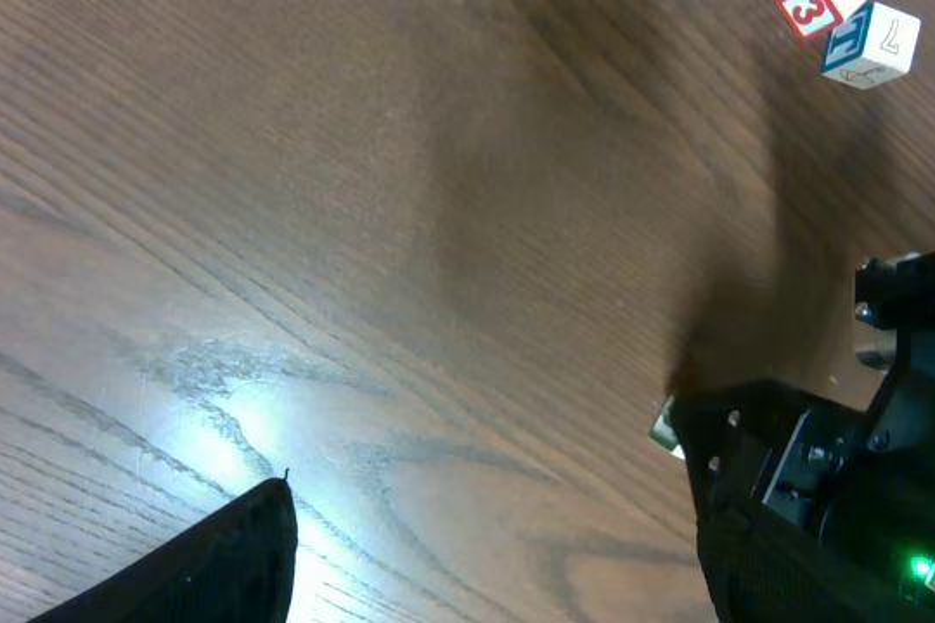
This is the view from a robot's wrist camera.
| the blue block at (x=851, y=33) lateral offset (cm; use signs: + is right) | 18.7 |
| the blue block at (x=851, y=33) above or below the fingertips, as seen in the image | above |
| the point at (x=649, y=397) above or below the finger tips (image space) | above |
